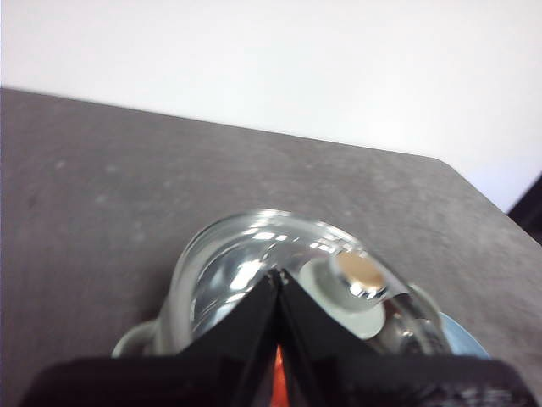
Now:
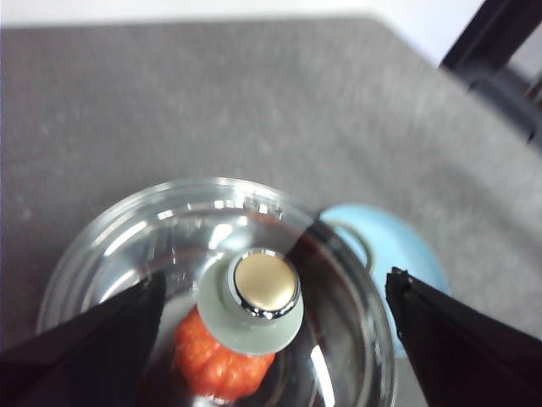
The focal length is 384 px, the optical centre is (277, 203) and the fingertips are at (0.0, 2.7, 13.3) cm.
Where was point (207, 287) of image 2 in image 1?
[309, 275]
